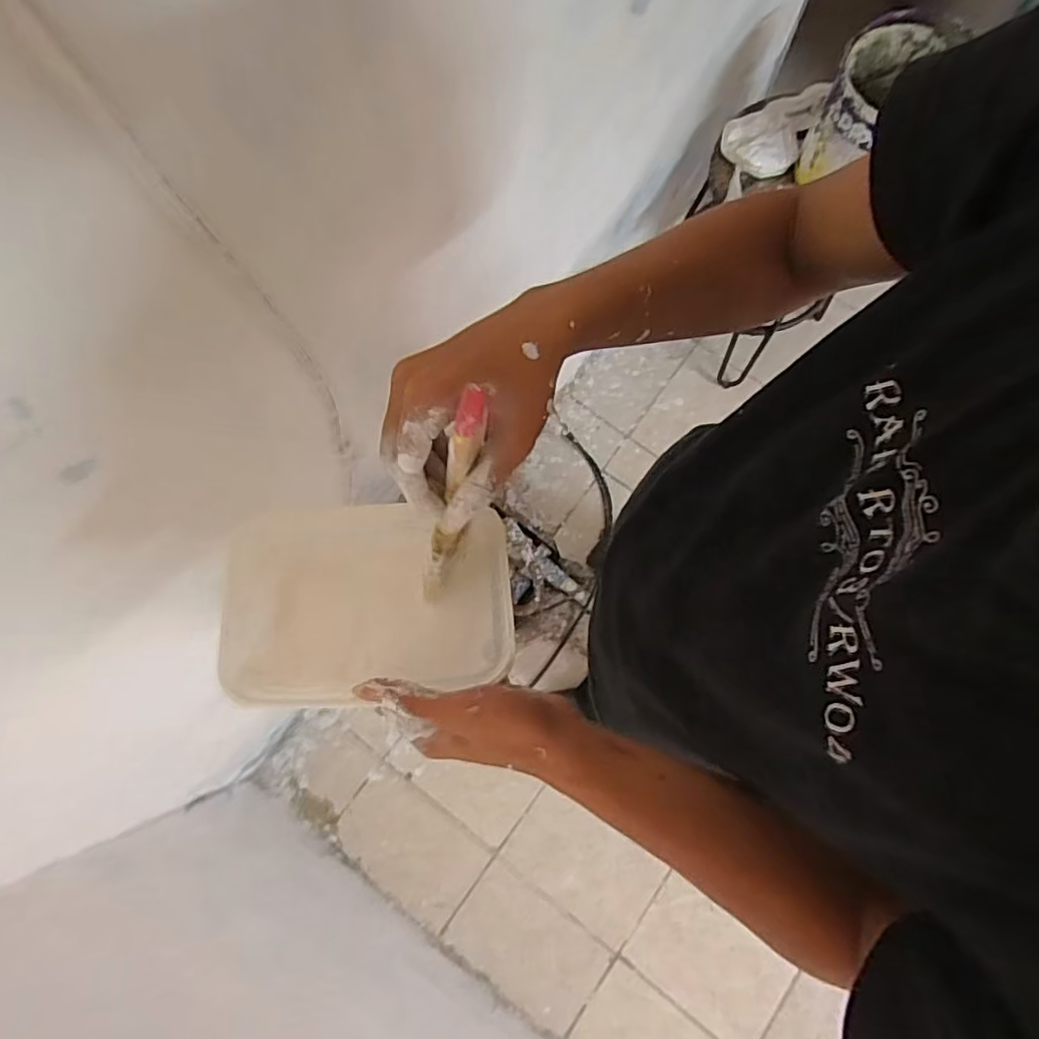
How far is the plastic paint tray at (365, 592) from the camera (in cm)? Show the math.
Edge pixels: (220, 626), (511, 596)
Real size: about 18.9 cm
Size in the image = sqrt((511 - 220)^2 + (626 - 596)^2) = 293 px
Focal length: about 610 px
Depth = focal length * real size / size in the image = 610 * 18.9 / 293 = 39.3 cm
